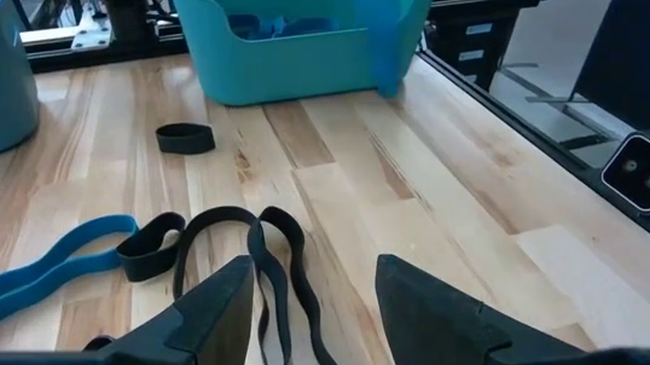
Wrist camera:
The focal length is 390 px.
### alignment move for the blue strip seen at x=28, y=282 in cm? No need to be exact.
The offset is 18 centimeters to the left and 8 centimeters down.

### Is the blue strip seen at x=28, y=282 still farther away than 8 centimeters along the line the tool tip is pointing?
yes

